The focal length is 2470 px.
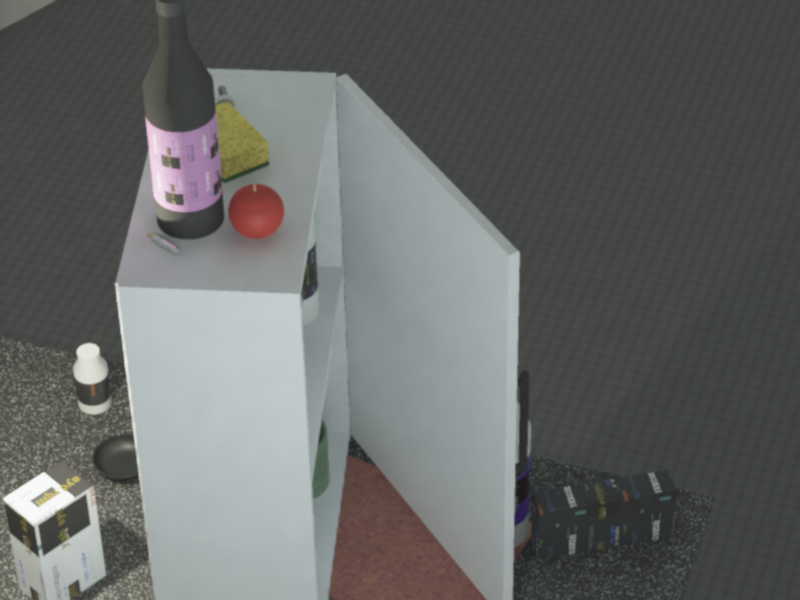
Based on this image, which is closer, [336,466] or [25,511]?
[25,511]

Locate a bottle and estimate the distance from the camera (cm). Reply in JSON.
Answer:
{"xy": [92, 380], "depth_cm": 336.8}

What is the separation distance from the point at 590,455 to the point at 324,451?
1427 mm

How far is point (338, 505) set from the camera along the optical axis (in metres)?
3.254

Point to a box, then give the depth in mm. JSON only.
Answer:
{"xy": [55, 535], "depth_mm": 3069}

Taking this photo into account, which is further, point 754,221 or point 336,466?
point 754,221

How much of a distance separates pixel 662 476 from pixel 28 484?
31.76 inches

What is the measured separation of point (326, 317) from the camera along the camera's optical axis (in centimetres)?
308.8

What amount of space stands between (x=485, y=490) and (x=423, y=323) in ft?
0.715

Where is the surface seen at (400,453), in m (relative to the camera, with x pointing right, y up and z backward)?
(0.001, -0.200, -3.226)

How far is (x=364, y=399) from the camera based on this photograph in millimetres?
3273

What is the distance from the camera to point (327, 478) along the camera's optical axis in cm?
327.0

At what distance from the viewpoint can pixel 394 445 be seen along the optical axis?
3.235 meters

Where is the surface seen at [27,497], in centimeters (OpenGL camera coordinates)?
(-46.1, -24.5, -306.1)

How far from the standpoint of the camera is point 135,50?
5.561 m

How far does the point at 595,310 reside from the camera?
16.014 feet

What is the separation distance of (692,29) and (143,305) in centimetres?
309.6

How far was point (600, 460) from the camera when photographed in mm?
4571

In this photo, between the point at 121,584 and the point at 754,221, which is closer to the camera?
the point at 121,584
